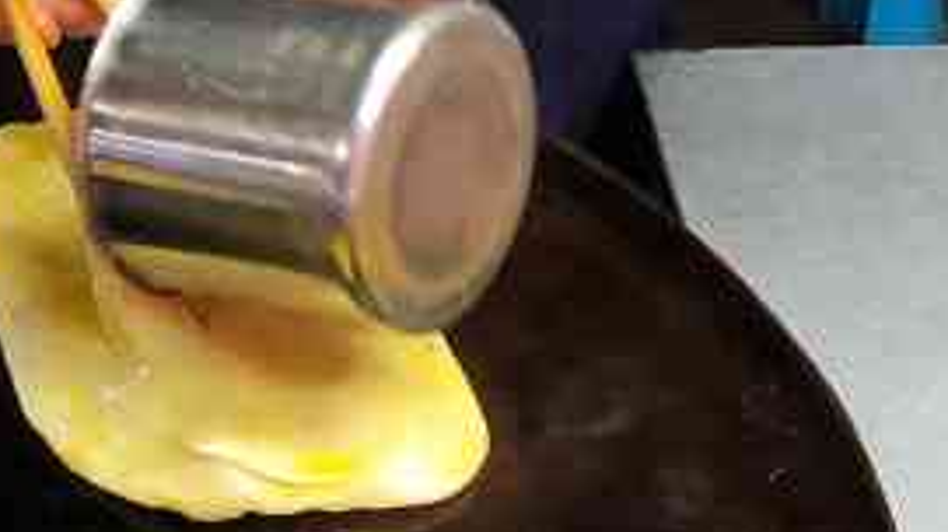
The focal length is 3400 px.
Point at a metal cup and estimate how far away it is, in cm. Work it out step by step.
Pixel: (309, 138)
Edges: (78, 117), (533, 155)
Apparent size = sqrt((533 - 78)**2 + (155 - 117)**2) = 457 px
True size ~ 12.0 cm
Depth = focal length * true size / apparent size = 3400 * 12.0 / 457 = 89.3 cm
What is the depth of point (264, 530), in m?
0.97
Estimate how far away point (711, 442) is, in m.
0.97
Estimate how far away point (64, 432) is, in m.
0.99
